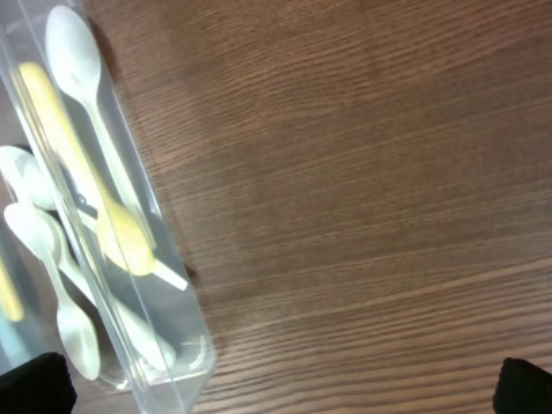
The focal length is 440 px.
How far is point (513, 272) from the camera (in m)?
0.26
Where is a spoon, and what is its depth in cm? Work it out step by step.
Location: (77, 333)
Opposite edges: (18, 204), (96, 376)
Size in the image = sqrt((96 - 18)^2 + (376 - 204)^2) = 189 px
True size: about 13.6 cm
Distance = focal length * true size / size in the image = 440 * 13.6 / 189 = 31.7 cm
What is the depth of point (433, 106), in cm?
24.9
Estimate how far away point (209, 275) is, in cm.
29.8
